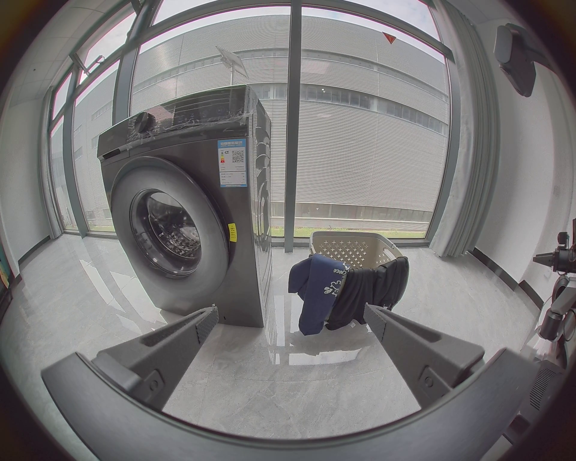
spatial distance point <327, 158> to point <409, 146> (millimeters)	740
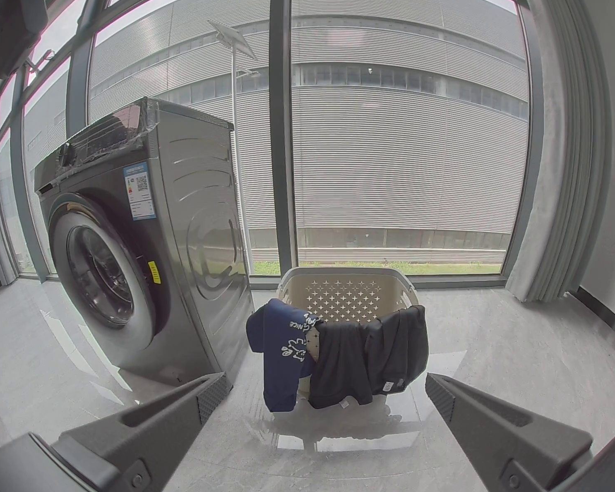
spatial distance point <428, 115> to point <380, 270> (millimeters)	898
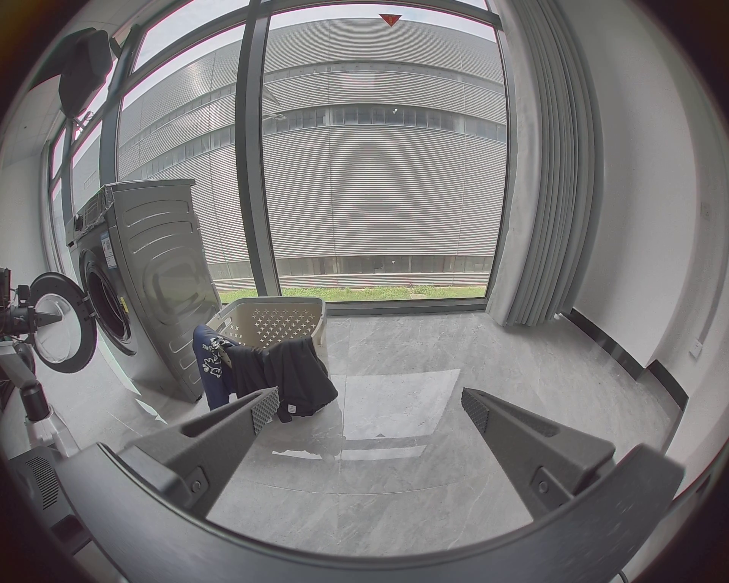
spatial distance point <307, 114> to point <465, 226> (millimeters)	1105
